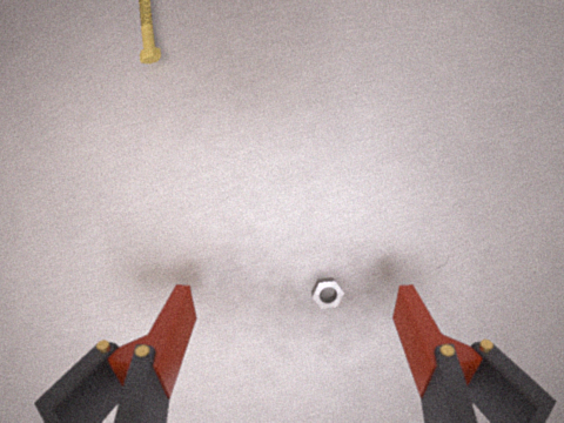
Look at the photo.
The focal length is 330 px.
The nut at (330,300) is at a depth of 152mm.
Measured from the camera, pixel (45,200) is 146mm away.
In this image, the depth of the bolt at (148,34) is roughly 132mm.
